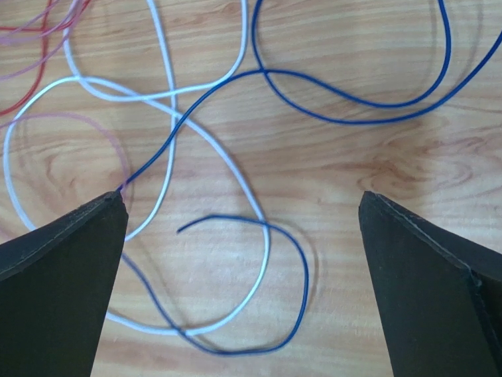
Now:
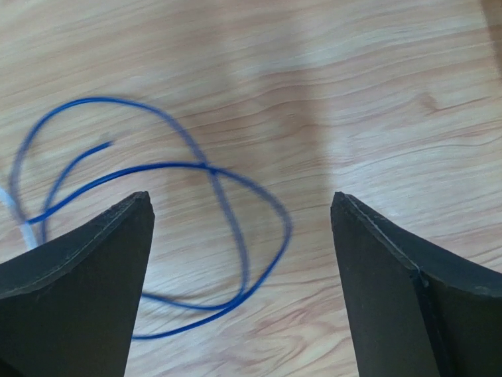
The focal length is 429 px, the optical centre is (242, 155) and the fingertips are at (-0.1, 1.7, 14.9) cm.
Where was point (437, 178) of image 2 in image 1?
out of view
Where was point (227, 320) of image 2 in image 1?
[401, 130]
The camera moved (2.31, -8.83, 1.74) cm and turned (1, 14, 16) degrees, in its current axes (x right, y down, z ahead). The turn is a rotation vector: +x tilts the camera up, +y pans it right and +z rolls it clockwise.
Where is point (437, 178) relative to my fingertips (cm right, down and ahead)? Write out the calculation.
Match in image 1: out of view, so can't triangulate
Estimated depth ≈ 17.0 cm
Right of the camera = (x - centre x) · depth / focal length = (437 - 242) · 17.0 / 429 = 7.7 cm
Down from the camera = (y - centre y) · depth / focal length = (178 - 155) · 17.0 / 429 = 0.9 cm
From the fingertips = (right, down, depth) - fingertips = (7.7, 0.9, 17.0) - (-0.1, 1.7, 14.9) = (7.8, -0.8, 2.1) cm
Is that point where the fingertips would close? no
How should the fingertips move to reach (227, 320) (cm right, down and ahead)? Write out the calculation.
Match in image 1: (401, 130)
Lens distortion: small
With the camera's turn undone = (401, 130) rotated by (-1, -14, -16) degrees = (280, 112)
Disparity in y = 112 - 320 = -208 px
Pixels from centre = 112 - 155 = -43 px
Depth = (focal length · move down - pixels from centre · move ahead) / disparity = (429 · (-8.83) - (-43) · 1.74) / (-208) = (-3788.07 - (-74.82)) / (-208) = -3713.25 / (-208) = 17.9 cm
Right of the camera = (x - centre x) · depth / focal length = (227 - 242) · 17.9 / 429 = -0.6 cm
Down from the camera = (y - centre y) · depth / focal length = (320 - 155) · 17.9 / 429 = 6.9 cm
From the fingertips = (right, down, depth) - fingertips = (-0.6, 6.9, 17.9) - (-0.1, 1.7, 14.9) = (-0.5, 5.2, 3.0) cm
Is that point where the fingertips would close? no
